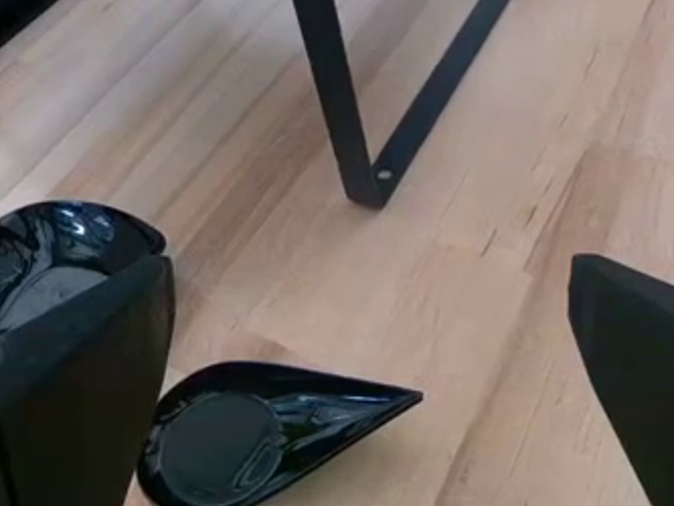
fingertips—the glossy black plate seen at (258, 419) distance, in millimeters? Answer: Around 132 millimetres.
